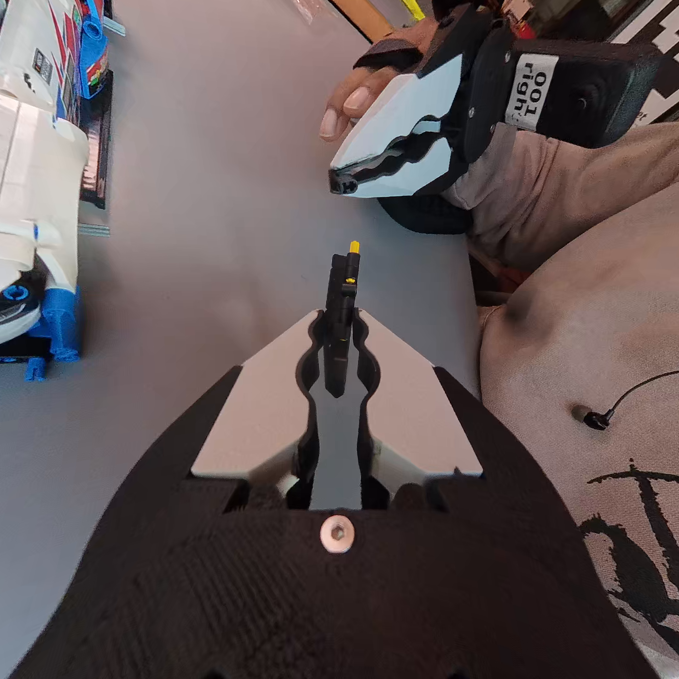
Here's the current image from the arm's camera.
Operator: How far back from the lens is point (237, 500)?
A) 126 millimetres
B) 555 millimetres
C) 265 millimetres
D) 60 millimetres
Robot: D
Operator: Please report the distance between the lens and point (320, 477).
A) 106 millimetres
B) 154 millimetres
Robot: B
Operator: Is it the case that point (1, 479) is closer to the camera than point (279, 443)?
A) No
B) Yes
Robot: A
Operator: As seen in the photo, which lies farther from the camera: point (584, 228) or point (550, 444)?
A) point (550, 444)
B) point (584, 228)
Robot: B
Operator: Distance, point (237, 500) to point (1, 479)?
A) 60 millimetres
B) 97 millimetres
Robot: B
